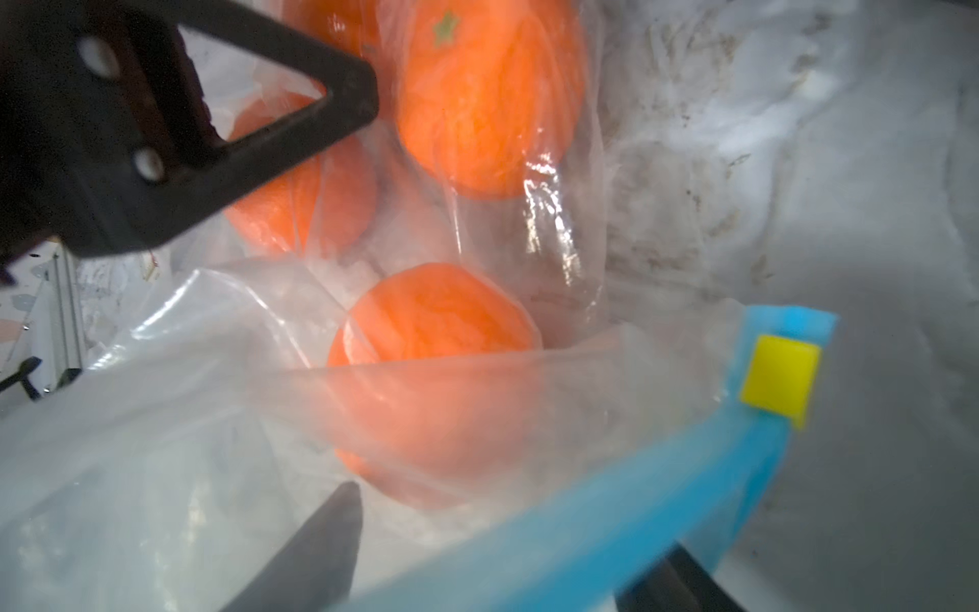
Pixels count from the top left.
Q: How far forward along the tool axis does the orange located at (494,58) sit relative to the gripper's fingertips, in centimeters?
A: 5.9
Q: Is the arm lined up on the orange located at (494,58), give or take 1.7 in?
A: No
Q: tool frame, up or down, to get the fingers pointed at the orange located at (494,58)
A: up
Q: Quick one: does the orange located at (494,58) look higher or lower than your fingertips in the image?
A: Higher
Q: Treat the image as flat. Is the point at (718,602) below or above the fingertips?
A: Below
